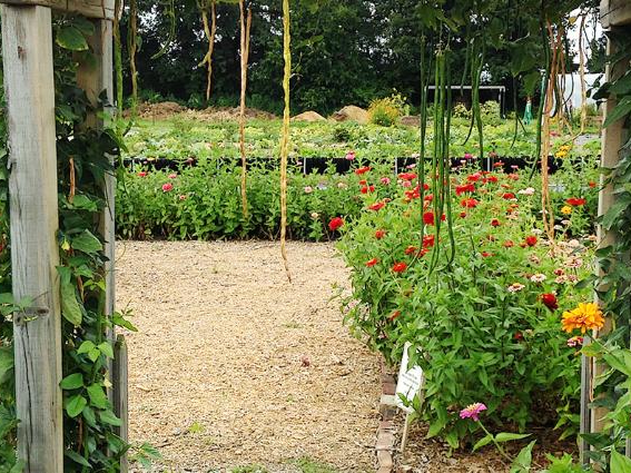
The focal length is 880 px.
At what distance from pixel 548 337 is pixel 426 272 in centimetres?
52

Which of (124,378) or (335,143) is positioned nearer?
(124,378)

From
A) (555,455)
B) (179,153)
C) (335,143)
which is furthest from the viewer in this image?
(335,143)

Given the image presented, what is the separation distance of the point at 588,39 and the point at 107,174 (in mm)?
1165

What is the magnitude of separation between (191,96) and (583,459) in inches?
851

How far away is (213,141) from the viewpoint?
10.3 metres

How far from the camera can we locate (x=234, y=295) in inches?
225

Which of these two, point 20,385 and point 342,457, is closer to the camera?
point 20,385

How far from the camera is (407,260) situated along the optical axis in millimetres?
3619

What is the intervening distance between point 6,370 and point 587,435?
1.30 m

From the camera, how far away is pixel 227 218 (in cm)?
746

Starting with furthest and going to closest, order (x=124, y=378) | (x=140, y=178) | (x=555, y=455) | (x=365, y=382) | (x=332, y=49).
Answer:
(x=332, y=49), (x=140, y=178), (x=365, y=382), (x=555, y=455), (x=124, y=378)

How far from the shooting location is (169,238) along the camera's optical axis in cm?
750

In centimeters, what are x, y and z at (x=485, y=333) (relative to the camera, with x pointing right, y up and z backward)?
(57, -32, -290)

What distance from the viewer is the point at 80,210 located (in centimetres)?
199

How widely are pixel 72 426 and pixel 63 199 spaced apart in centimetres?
52

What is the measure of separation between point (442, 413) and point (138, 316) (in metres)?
2.76

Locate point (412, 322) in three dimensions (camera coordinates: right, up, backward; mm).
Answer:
(346, -306, -3120)

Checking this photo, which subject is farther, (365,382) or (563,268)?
(365,382)

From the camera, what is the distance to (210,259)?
673 centimetres

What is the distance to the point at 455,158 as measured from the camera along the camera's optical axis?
8.56 m

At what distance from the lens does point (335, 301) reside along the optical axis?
18.1 ft

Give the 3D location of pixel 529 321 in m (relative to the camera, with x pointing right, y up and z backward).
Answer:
(0.71, -0.28, -2.90)
